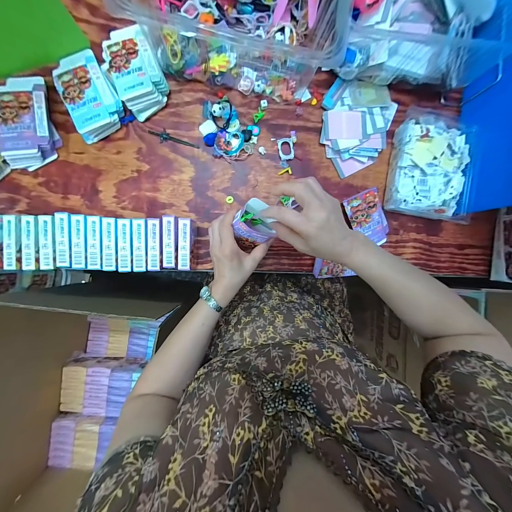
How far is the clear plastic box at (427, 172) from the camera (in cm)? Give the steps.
Endpoints: (427, 109), (427, 217)
True size: about 23.0 cm
Apparent size = 217 - 109 = 108 px
Focal length: about 220 px
Depth = focal length * true size / apparent size = 220 * 23.0 / 108 = 46.9 cm
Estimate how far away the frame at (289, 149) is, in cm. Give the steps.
Endpoints: (285, 137), (285, 160)
True size: about 4.9 cm
Apparent size = 160 - 137 = 23 px
Depth = focal length * true size / apparent size = 220 * 4.9 / 23 = 46.9 cm
